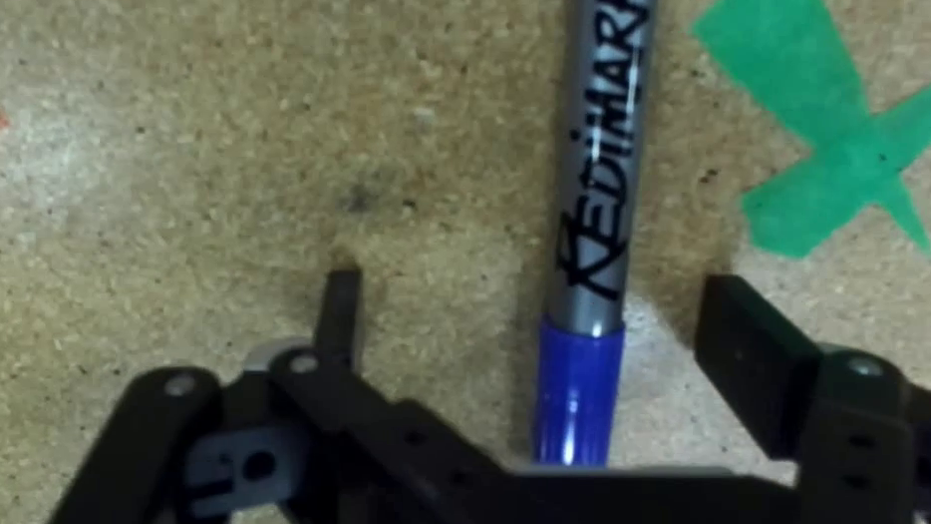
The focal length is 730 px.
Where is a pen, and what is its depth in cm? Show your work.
Location: (599, 148)
Opposite edges: (559, 154), (638, 162)
Size in the image = sqrt((638 - 559)^2 + (162 - 154)^2) = 79 px
Actual size: about 1.4 cm
Depth = focal length * actual size / size in the image = 730 * 1.4 / 79 = 12.9 cm
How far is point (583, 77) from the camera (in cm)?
12.7
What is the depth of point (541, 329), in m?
0.15
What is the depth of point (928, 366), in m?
0.16
